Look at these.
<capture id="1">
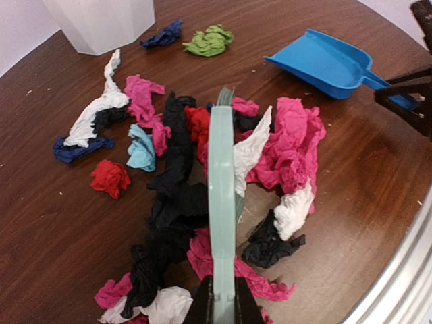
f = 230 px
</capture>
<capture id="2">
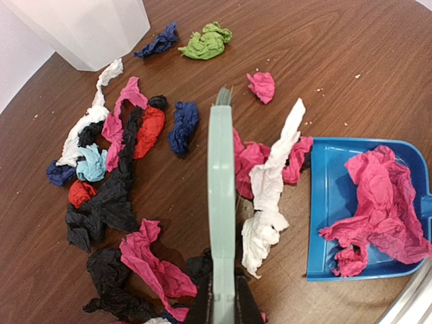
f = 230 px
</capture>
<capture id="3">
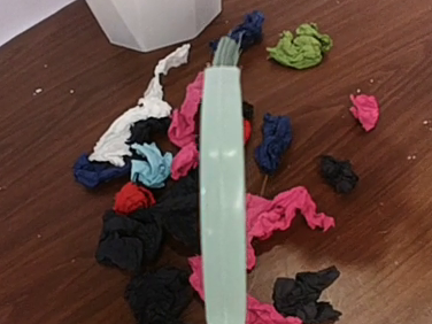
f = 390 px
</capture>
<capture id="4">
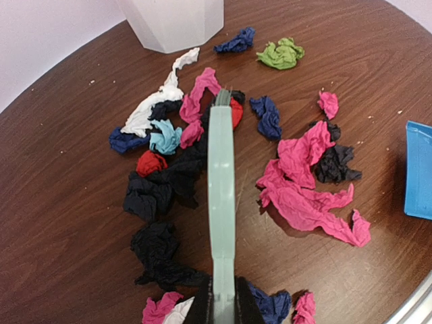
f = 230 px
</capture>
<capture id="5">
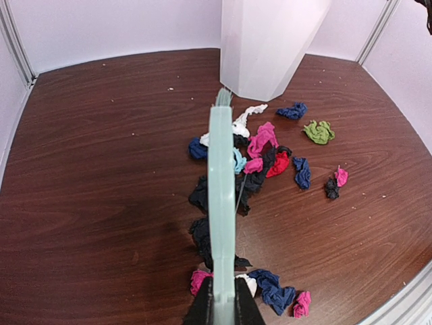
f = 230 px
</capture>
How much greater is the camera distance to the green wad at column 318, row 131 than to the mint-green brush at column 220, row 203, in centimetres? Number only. 35.7
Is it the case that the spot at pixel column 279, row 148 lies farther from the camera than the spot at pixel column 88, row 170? Yes
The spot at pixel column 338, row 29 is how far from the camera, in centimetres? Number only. 62.6
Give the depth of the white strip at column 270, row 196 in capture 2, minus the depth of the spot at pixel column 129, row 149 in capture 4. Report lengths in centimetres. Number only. -9.8
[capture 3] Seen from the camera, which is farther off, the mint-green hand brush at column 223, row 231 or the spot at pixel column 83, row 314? spot at pixel column 83, row 314
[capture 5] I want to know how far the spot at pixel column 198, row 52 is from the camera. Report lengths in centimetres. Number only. 55.8
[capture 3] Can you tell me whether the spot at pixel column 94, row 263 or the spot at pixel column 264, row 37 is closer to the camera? spot at pixel column 94, row 263
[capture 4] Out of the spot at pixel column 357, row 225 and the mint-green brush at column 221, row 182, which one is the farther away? spot at pixel column 357, row 225
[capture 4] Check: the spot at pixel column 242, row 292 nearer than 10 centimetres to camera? Yes
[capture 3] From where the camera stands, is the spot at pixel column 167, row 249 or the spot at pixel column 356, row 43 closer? spot at pixel column 167, row 249
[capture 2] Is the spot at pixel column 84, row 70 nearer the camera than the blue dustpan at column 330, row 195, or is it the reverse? blue dustpan at column 330, row 195
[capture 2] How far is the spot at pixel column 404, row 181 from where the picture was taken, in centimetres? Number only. 14.9
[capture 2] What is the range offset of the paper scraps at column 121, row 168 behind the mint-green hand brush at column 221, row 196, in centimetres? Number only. 13.2
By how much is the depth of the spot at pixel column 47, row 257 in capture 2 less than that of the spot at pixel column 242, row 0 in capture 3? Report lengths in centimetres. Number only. 27.6
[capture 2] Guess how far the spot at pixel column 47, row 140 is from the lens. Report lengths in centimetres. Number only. 27.9
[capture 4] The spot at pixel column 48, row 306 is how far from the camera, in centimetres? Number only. 20.3
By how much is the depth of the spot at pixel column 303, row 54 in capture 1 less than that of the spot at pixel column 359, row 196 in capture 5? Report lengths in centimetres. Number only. 10.8
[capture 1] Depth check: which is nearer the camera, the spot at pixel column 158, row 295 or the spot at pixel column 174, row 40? spot at pixel column 158, row 295
